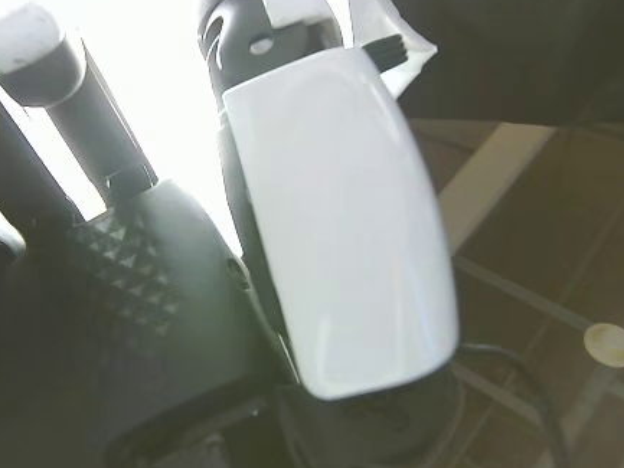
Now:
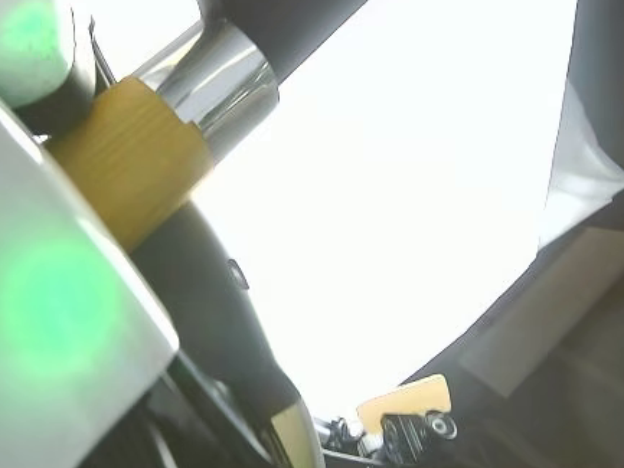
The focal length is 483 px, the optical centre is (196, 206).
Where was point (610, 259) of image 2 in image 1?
[498, 173]
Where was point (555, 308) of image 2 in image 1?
[452, 222]
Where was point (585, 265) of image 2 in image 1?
[478, 180]
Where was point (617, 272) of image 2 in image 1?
[504, 185]
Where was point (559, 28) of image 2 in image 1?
out of view
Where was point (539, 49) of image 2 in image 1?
out of view
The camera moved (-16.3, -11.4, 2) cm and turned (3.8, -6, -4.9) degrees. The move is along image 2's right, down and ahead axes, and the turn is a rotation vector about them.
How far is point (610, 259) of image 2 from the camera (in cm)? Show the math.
Same point in image 1: (498, 173)
Lens distortion: too large to triangulate
Depth by eye ≈ 194.8 cm
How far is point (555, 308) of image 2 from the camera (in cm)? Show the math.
Same point in image 1: (452, 222)
Lens distortion: too large to triangulate
Depth by eye ≈ 189.5 cm
